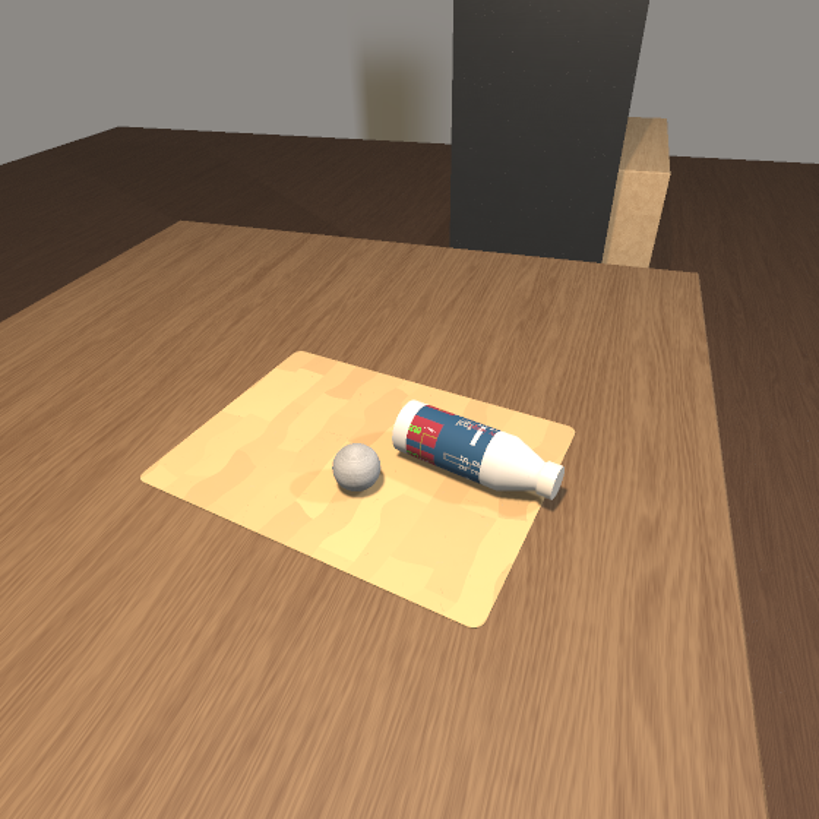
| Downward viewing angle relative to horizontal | 37° |
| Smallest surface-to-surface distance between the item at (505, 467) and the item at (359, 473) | 23 millimeters |
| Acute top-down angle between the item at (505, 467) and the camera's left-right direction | 33° |
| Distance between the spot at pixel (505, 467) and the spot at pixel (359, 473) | 124 millimeters |
